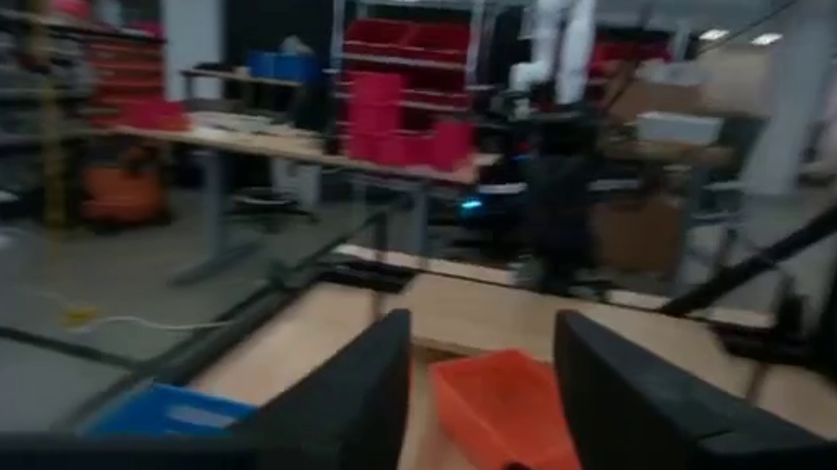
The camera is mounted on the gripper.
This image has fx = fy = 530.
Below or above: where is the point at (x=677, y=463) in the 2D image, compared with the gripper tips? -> below
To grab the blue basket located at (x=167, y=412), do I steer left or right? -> left
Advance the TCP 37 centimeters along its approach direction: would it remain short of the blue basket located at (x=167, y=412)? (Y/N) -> N
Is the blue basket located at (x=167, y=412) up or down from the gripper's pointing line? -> down
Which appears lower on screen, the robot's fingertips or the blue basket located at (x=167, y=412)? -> the blue basket located at (x=167, y=412)
